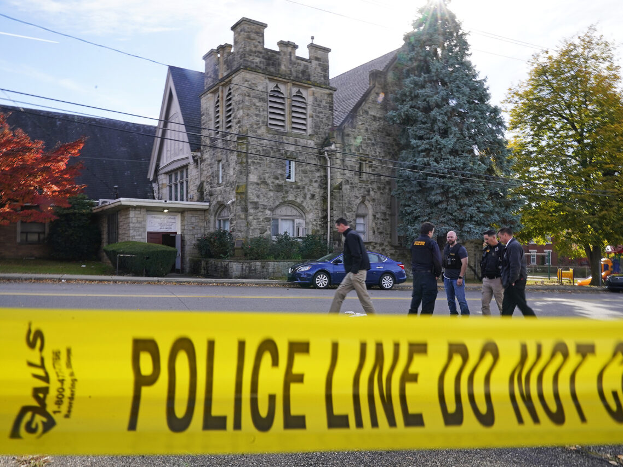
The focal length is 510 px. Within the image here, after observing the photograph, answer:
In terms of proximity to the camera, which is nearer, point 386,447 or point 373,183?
point 386,447

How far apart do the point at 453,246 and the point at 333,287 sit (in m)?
8.94

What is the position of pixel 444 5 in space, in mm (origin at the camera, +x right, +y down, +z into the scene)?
(7032, -12035, 26685)

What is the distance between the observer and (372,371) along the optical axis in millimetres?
3236

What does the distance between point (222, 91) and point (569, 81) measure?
19.2 meters

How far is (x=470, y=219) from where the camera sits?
83.4 ft

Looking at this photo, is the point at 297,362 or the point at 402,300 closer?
the point at 297,362

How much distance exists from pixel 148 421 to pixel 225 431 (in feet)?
1.45

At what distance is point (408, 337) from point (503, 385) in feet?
2.41

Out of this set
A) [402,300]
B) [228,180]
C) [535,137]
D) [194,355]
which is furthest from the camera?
[535,137]

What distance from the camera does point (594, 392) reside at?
11.5ft

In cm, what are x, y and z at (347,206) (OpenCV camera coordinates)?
(184, -138, 2605)

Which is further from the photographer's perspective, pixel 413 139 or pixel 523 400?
pixel 413 139

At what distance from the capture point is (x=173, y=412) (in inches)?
116

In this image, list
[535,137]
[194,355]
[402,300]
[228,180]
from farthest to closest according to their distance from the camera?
[535,137]
[228,180]
[402,300]
[194,355]

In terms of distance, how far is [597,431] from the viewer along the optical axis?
3416 millimetres

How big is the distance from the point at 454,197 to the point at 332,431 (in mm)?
23602

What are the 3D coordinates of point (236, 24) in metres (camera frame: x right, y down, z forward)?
(-3.41, -9.53, 23.07)

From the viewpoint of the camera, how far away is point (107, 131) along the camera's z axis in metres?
33.9

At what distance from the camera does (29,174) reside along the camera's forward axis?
20048mm

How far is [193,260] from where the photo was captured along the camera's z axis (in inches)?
979

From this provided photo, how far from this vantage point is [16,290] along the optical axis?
1317cm

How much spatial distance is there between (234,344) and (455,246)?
8007 millimetres
